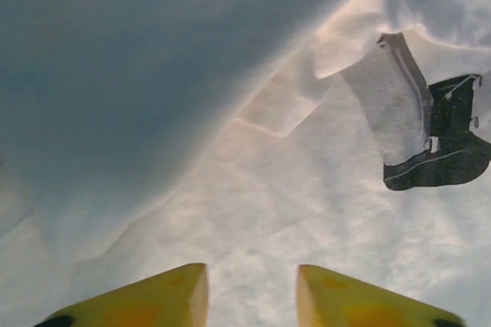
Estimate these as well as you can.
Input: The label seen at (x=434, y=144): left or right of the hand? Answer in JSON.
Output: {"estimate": "right"}
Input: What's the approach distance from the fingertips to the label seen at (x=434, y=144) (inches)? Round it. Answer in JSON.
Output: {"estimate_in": 4}
